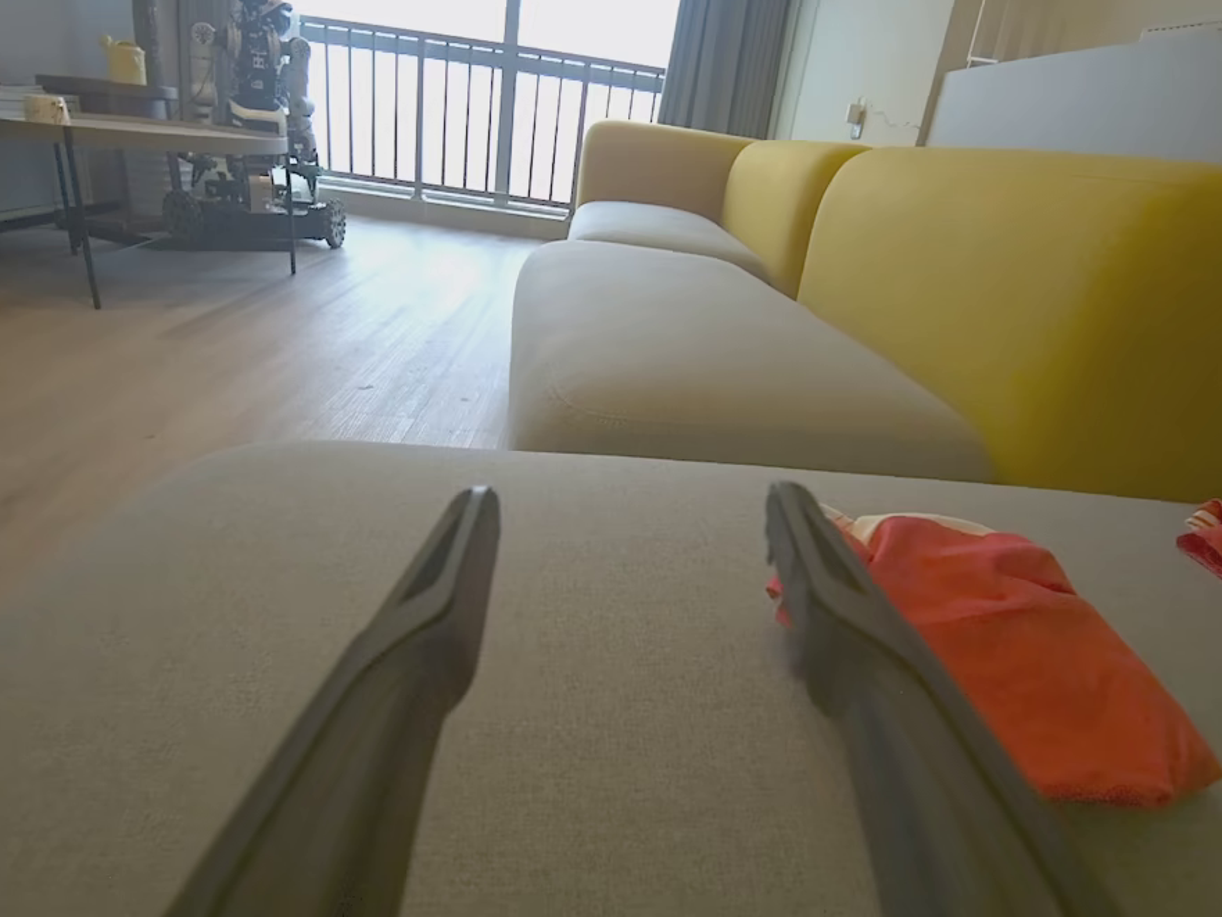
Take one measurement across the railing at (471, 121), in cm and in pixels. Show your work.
Physical size ~ 81.8 cm
Edges: (462, 193), (483, 40)
Size in the image = sqrt((483 - 462)**2 + (193 - 40)**2) = 154 px
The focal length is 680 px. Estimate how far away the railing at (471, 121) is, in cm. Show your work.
Depth = focal length * physical size / size in the image = 680 * 81.8 / 154 = 361.2 cm
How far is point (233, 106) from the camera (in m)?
2.522
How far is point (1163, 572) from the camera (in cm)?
46.1
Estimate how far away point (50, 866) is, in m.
0.211
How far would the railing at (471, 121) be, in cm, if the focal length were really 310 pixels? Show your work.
Depth = focal length * physical size / size in the image = 310 * 81.8 / 154 = 164.7 cm
